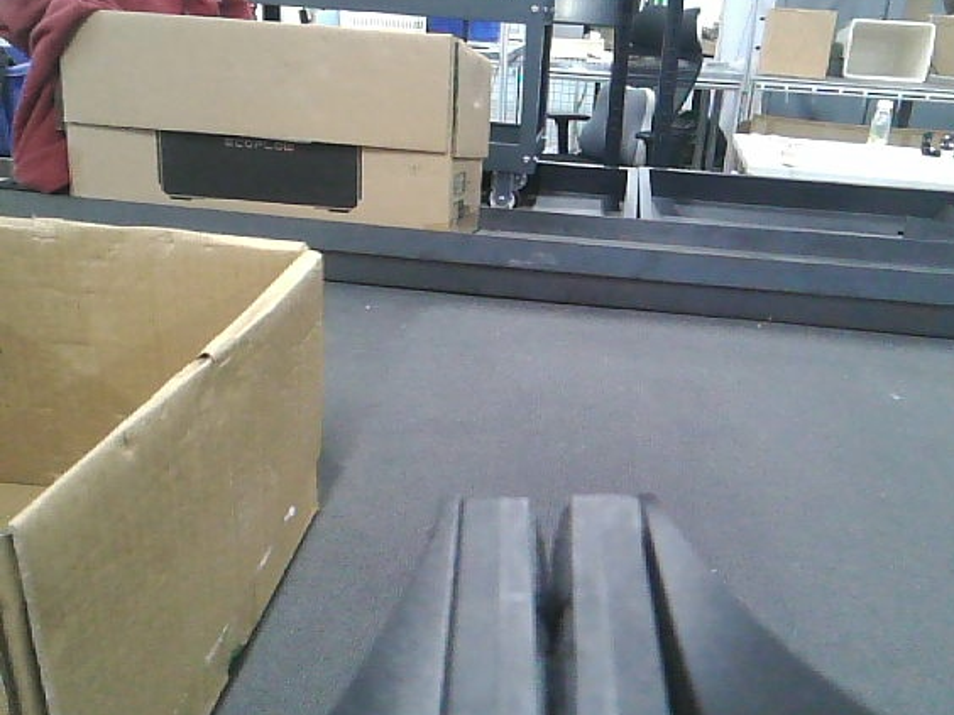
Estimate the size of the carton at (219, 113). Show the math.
Actual size ~ 49.9 cm
Edges: (64, 101), (487, 136)
Size in pixels = sqrt((487 - 64)**2 + (136 - 101)**2) = 424 px
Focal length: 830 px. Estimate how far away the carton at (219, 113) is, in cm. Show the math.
Distance = focal length * actual size / size in pixels = 830 * 49.9 / 424 = 97.7 cm
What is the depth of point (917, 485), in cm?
66.6
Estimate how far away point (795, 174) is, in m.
1.94
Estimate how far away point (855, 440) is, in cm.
73.1
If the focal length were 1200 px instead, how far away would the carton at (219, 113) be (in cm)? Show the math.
Distance = focal length * actual size / size in pixels = 1200 * 49.9 / 424 = 141.2 cm
